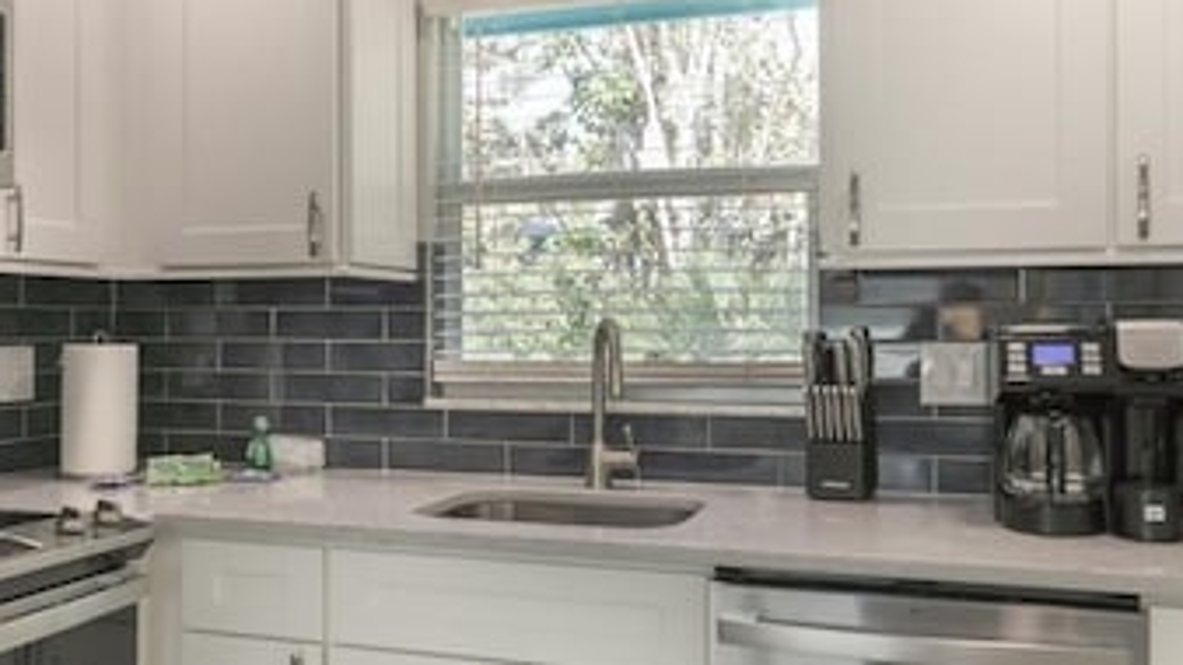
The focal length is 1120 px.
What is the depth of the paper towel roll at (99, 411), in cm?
260.5
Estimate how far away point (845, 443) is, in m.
2.270
